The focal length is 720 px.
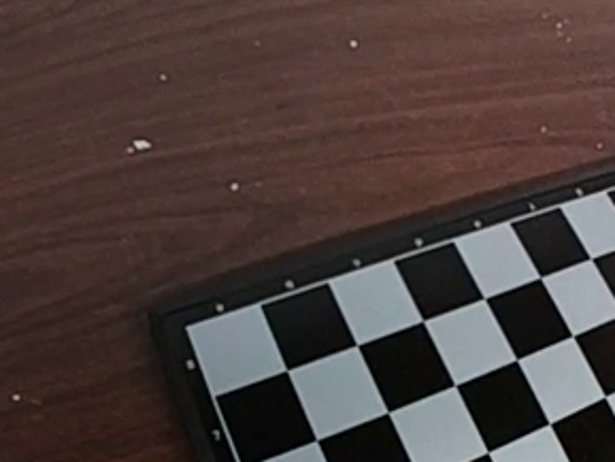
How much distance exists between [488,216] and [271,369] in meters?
0.13

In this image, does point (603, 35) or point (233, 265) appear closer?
point (233, 265)

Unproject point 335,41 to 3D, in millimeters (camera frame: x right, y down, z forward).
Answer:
(16, -111, 411)

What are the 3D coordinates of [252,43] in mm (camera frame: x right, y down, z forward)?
(-32, -108, 405)

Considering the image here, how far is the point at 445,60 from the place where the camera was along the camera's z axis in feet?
1.35

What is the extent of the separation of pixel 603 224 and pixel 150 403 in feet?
0.77

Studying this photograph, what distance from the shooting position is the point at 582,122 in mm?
397

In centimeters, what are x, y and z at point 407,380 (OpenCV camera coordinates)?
(4.1, 6.1, 28.9)

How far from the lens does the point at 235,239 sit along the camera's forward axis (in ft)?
1.10

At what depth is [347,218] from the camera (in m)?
0.35

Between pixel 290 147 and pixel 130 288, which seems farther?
pixel 290 147

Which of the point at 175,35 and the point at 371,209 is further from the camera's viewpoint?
the point at 175,35

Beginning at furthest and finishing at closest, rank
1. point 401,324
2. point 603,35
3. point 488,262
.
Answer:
1. point 603,35
2. point 488,262
3. point 401,324

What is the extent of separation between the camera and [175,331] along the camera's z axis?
0.961ft

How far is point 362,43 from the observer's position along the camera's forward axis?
41.2 cm

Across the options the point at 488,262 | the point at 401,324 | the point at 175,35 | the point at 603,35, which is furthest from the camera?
the point at 603,35

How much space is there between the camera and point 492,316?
30.8cm

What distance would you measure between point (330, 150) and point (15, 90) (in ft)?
0.59

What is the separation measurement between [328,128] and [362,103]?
0.03 metres

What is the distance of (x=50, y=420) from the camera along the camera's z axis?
28.4 cm

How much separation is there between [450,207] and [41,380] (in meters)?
0.21

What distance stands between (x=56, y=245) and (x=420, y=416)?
0.18 meters

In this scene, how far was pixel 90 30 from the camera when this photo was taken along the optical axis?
403 millimetres
